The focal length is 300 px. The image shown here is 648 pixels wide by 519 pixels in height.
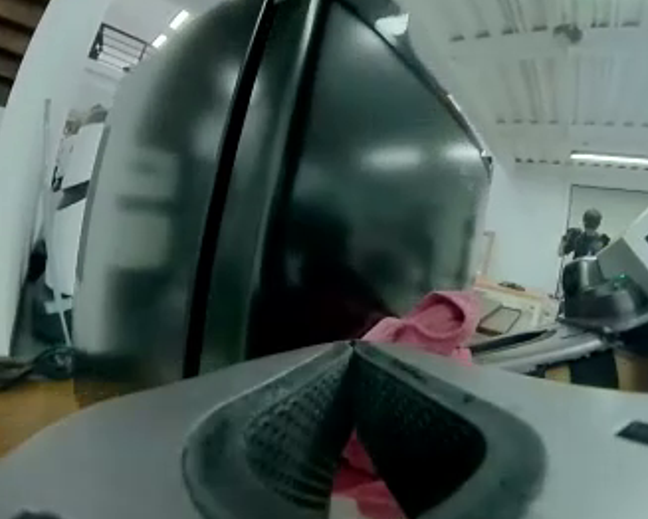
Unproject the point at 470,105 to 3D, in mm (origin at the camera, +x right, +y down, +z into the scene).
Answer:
(1681, -1705, 2868)

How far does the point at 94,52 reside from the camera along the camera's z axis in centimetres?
429.7

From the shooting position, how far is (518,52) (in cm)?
178.0

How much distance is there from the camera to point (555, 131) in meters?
3.128

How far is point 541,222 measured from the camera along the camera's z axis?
15.301 ft

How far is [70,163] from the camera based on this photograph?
1059 millimetres

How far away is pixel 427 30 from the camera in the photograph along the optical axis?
1810 millimetres

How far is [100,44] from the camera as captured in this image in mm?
4295

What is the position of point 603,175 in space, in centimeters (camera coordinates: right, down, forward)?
(495.3, -125.2, 390.6)

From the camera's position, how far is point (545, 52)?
1633 millimetres

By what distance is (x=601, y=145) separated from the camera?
2.932 meters

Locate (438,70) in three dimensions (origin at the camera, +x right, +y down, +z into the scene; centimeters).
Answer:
(108.0, -174.7, 231.3)
